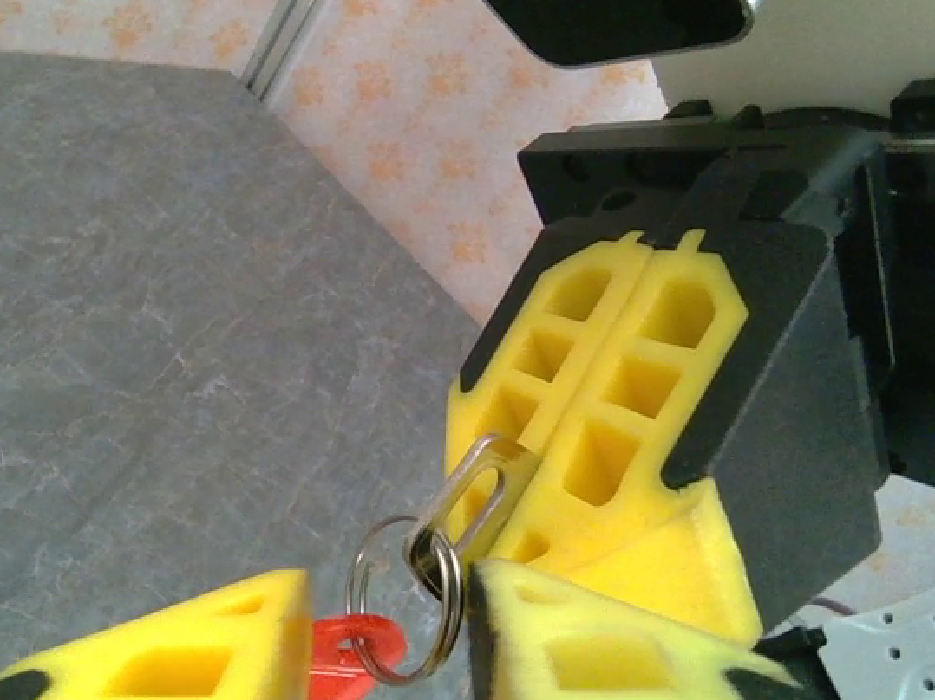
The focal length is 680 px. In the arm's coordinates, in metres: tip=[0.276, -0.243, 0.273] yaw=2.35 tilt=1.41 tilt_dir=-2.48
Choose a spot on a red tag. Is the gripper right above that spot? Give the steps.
Red tag: at (342, 680)
Spot straight below the gripper: (394, 595)
Gap right in the image: about 0.003 m
Gap up in the image: about -0.004 m
Image right, in the arm's axes = (cos(yaw), sin(yaw)) = (cos(2.35), sin(2.35)) = (-0.703, 0.711)
Image up, in the arm's axes = (-sin(yaw), cos(yaw)) = (-0.711, -0.703)
Move = gap right * image right + gap up * image up = 0.003 * (-0.703, 0.711) + (-0.004) * (-0.711, -0.703) = (0.001, 0.005) m
Target = tip + move = (0.276, -0.243) + (0.001, 0.005) = (0.277, -0.238) m
Distance to move = sqrt(0.001^2 + 0.005^2) = 0.005 m
Lined up (within 0.02 m)? 0.005 < 0.02, so yes
